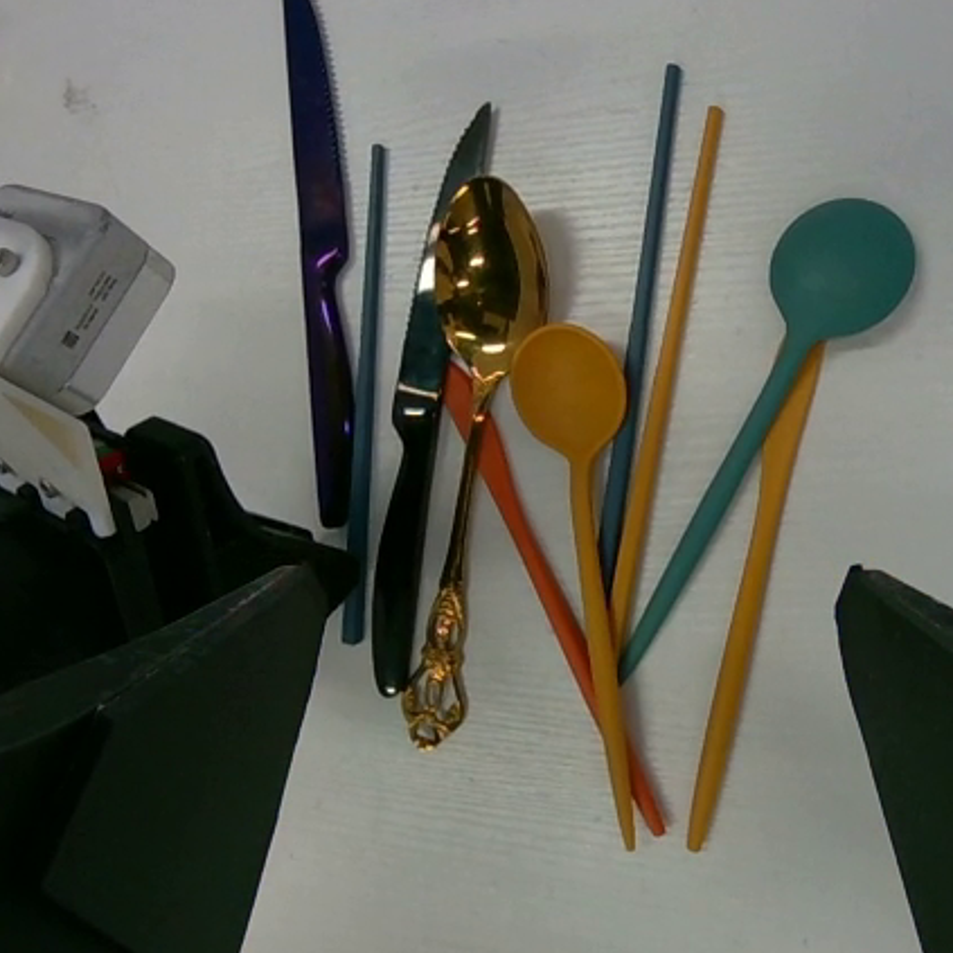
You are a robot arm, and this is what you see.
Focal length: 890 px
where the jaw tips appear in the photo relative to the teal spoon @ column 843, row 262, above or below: below
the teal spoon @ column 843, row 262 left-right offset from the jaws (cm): 7.9 right
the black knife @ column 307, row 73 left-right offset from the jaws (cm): 10.1 left
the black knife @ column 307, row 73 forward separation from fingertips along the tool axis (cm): 24.5
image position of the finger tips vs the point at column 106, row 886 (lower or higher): higher
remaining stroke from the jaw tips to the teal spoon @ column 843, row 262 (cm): 13.6
